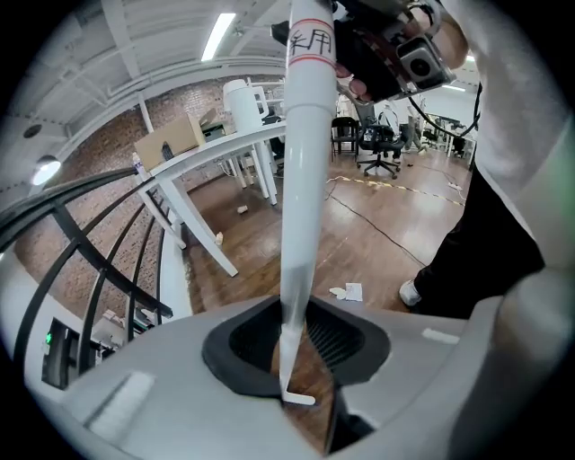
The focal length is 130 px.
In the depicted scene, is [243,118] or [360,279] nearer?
[243,118]

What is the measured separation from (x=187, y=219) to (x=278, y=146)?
2.10m

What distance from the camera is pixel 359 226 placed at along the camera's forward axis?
1024 millimetres

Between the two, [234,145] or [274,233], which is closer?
[234,145]

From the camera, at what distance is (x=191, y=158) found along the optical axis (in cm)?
44.4

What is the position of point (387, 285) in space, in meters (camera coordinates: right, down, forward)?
(0.548, 0.303, 0.643)

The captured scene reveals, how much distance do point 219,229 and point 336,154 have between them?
2887mm

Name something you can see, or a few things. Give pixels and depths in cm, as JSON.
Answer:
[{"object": "pole", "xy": [302, 170], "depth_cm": 6.2}]

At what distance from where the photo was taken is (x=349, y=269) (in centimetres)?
77.5

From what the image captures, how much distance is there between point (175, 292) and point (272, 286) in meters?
0.69

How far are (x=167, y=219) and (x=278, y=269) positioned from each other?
1728 mm

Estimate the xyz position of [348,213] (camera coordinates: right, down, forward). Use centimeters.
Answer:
(52.2, -16.8, 117.1)

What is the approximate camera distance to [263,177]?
1308 mm

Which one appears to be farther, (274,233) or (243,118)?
(274,233)

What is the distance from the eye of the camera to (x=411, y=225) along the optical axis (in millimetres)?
911

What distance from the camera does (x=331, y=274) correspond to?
777mm

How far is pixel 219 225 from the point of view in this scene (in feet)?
4.58

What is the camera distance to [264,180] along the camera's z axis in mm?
1324
